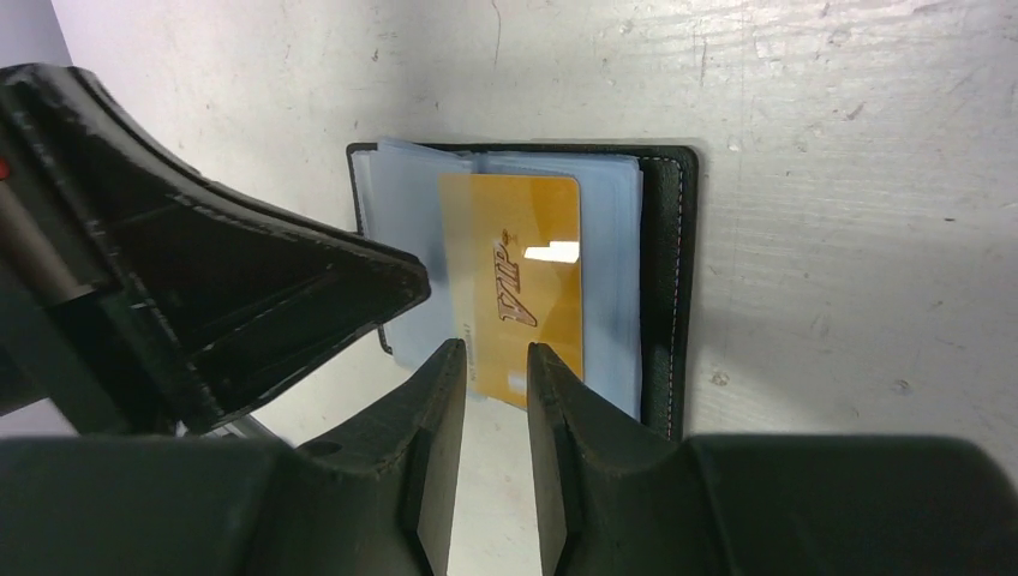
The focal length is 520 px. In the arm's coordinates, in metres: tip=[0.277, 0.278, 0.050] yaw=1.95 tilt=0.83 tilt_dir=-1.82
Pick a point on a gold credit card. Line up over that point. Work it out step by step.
Gold credit card: at (510, 274)
Where the gripper would land: (559, 312)
Gap right in the image ≈ -0.020 m
Gap up in the image ≈ 0.008 m
Image right, in the arm's axes = (cos(yaw), sin(yaw)) = (cos(1.95), sin(1.95)) = (-0.370, 0.929)
Image up, in the arm's axes = (-sin(yaw), cos(yaw)) = (-0.929, -0.370)
Move = gap right × image right + gap up × image up = -0.020 × (-0.370, 0.929) + 0.008 × (-0.929, -0.370) = (0.000, -0.022) m
Goal = tip + move = (0.277, 0.278) + (0.000, -0.022) = (0.277, 0.256) m
Distance to move = √(0.000² + (-0.022)²) = 0.022 m
Lined up already (within 0.02 m)? 0.022 ≥ 0.02, so no
